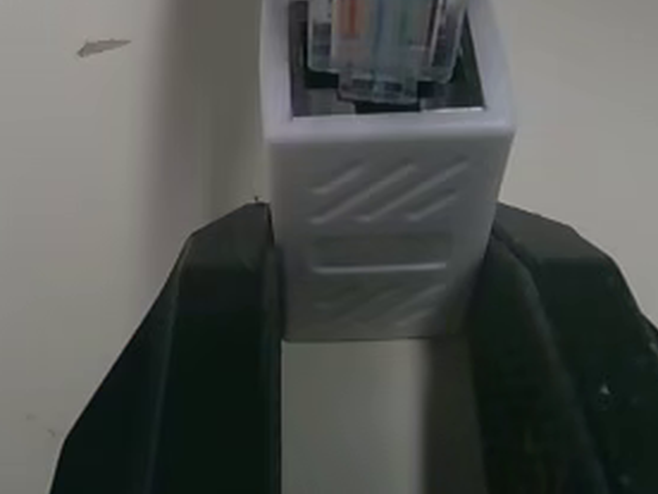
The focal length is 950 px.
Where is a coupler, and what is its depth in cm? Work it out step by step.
Location: (385, 220)
Edge pixels: (268, 169), (506, 158)
Size in the image = sqrt((506 - 268)^2 + (169 - 158)^2) = 238 px
Real size ≈ 2.0 cm
Distance from the camera = focal length * real size / size in the image = 950 * 2.0 / 238 = 8.0 cm
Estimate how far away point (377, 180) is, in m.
0.080
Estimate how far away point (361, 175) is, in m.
0.079
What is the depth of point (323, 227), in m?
0.084
